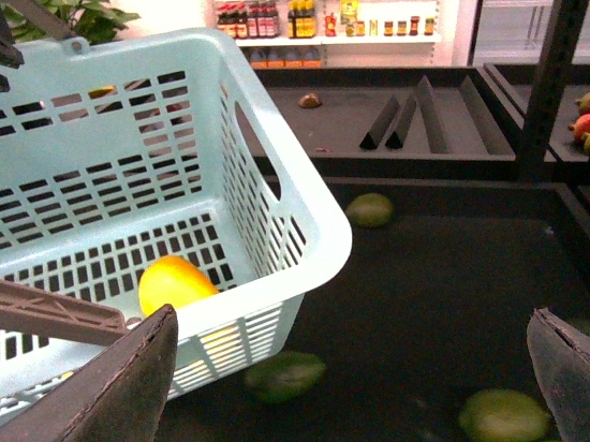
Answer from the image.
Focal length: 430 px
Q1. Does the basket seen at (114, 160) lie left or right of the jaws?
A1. Left.

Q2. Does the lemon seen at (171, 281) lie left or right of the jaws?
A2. Left.

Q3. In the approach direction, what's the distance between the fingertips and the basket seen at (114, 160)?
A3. Around 32.2 cm.

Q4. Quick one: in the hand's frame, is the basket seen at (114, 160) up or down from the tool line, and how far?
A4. 8.4 cm down.

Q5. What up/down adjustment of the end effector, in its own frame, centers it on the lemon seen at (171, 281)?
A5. 15.6 cm down.

